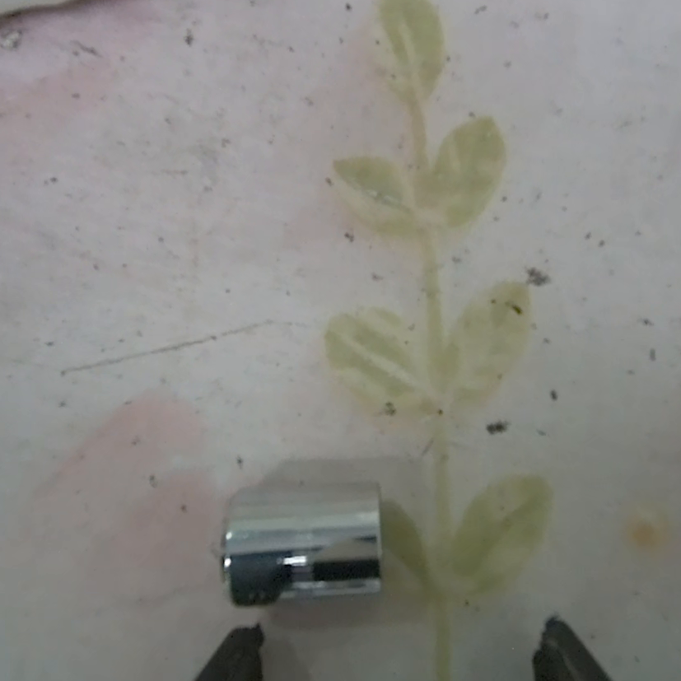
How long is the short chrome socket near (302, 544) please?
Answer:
28 mm
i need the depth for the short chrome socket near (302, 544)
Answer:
96 mm
